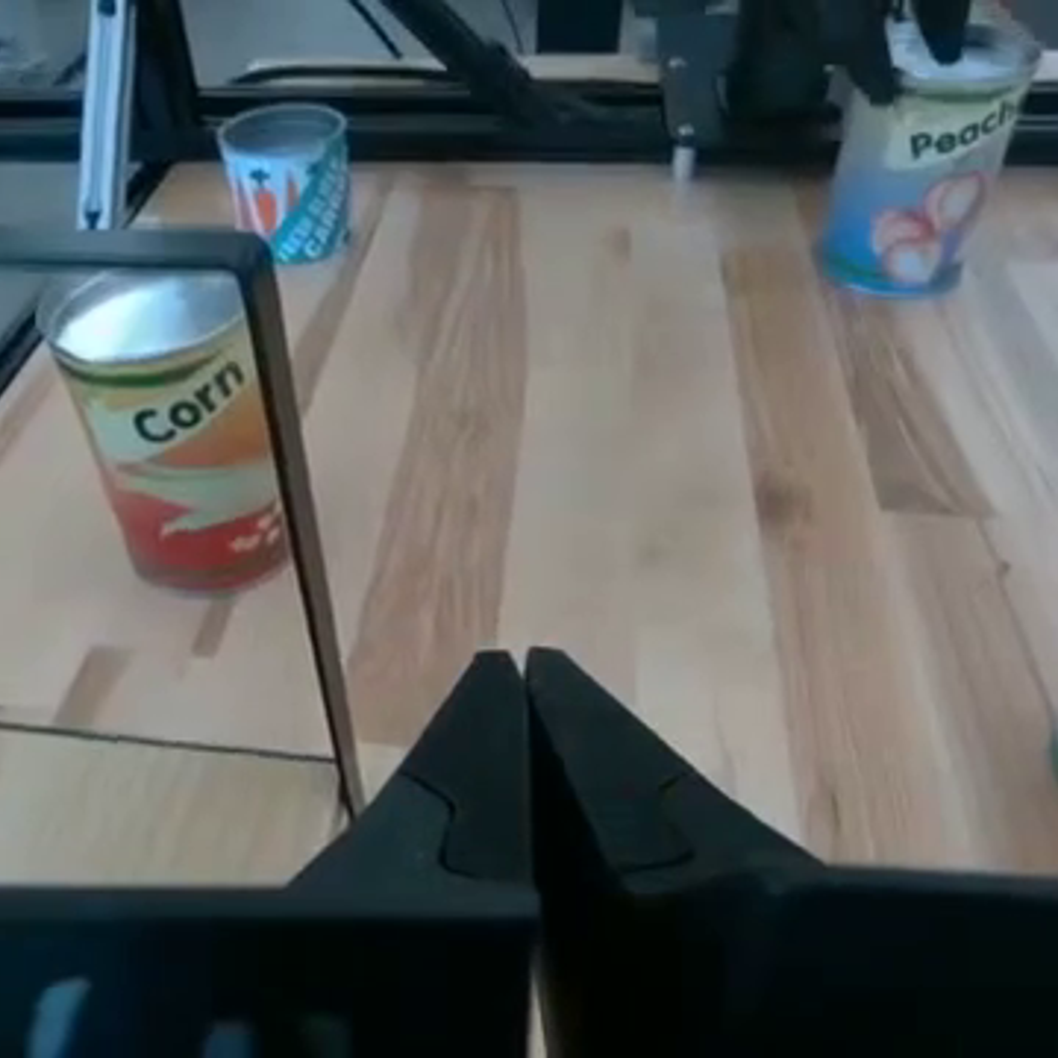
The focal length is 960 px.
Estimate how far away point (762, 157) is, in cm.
52.9
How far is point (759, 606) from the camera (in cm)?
31.0
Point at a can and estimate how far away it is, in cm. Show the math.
Position in the image: (924, 145)
Edges: (867, 292), (948, 65)
Span in pixels = sqrt((948 - 867)**2 + (292 - 65)**2) = 241 px
Physical span ~ 9.7 cm
Depth = focal length * physical span / span in pixels = 960 * 9.7 / 241 = 38.6 cm
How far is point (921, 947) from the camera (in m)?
0.035
